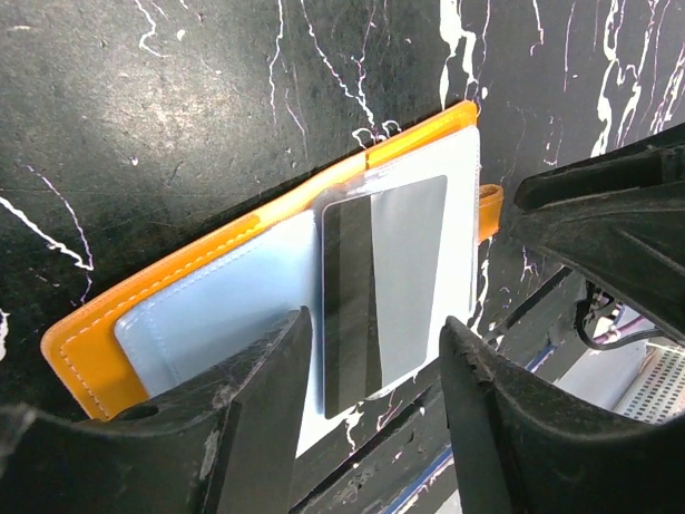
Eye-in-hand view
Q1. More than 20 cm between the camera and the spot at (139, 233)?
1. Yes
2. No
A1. 2

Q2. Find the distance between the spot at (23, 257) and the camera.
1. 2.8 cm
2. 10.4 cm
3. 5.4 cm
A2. 2

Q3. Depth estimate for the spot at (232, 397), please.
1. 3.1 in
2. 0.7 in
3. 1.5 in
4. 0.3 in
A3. 1

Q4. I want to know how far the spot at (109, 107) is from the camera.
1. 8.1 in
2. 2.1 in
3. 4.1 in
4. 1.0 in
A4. 3

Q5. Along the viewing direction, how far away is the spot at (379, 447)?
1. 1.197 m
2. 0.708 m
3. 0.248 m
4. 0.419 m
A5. 3

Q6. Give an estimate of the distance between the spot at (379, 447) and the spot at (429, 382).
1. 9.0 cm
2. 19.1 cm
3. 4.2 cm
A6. 3

